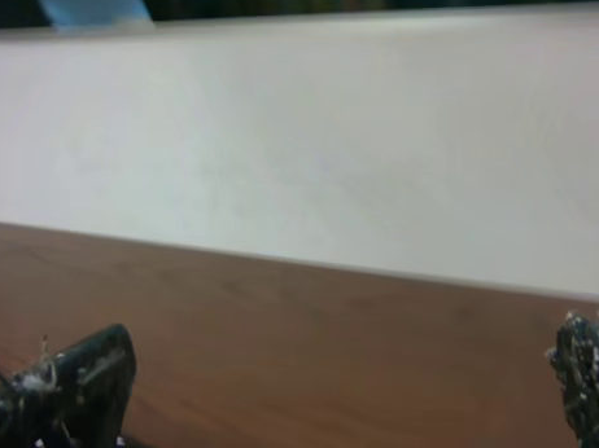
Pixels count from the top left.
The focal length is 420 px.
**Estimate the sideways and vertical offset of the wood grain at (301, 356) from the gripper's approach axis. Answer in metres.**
To center the wood grain at (301, 356) on the tool axis, the gripper moves 0.039 metres to the left and 0.261 metres down.

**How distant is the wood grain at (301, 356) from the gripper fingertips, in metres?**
Distance from the claw tips to the wood grain at (301, 356) is estimated at 0.384 metres.

